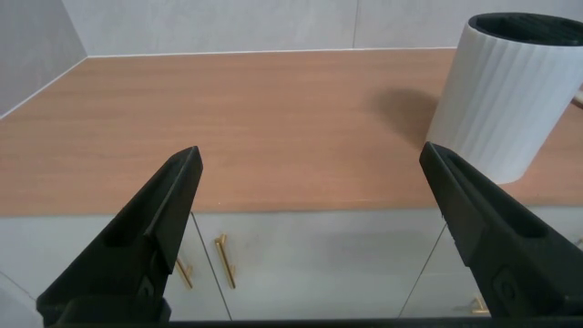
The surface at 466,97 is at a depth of 15.4 inches.
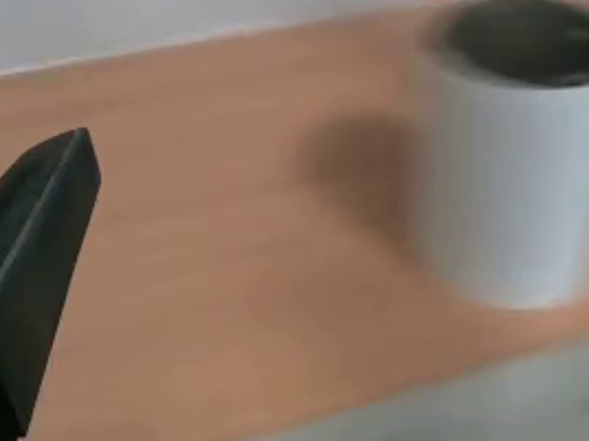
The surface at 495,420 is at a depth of 15.1 inches.
